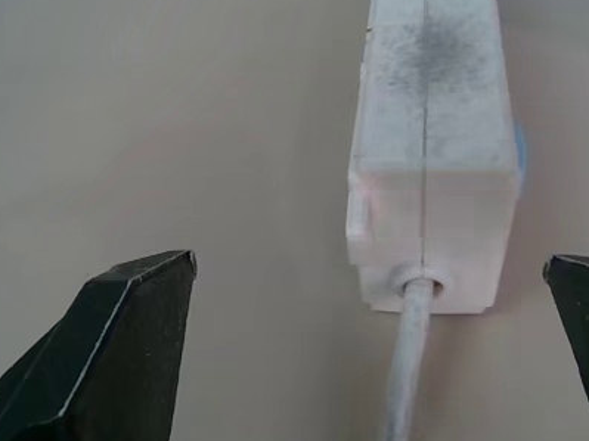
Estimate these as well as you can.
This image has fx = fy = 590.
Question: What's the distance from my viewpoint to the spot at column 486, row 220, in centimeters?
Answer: about 12.5 cm

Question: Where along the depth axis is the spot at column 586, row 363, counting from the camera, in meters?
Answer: about 0.087 m

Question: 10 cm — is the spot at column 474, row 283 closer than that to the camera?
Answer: no

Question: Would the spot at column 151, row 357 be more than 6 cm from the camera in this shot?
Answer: yes

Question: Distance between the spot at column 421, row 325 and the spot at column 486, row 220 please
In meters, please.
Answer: about 0.030 m

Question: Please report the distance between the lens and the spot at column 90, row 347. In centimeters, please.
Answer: about 6.6 cm

